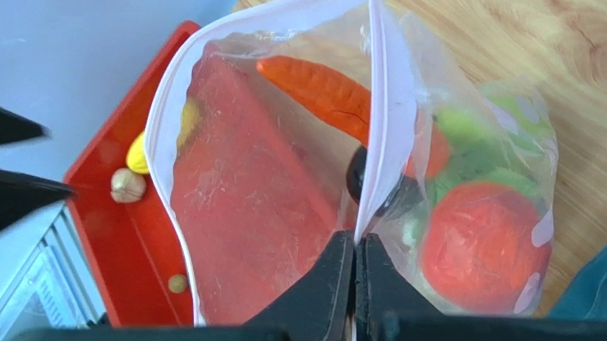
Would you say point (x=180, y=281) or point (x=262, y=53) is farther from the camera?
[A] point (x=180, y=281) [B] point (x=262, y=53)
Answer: [A]
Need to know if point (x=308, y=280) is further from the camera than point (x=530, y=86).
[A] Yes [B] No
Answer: [B]
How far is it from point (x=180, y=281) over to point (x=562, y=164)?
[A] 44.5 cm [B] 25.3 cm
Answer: [A]
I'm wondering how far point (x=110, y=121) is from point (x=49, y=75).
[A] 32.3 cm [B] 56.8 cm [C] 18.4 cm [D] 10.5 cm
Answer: [D]
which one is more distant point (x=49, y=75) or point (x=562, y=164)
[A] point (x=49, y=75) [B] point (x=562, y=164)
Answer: [A]
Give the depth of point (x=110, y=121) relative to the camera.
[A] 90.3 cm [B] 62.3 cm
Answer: [B]
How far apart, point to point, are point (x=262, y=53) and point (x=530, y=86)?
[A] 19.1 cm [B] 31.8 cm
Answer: [B]
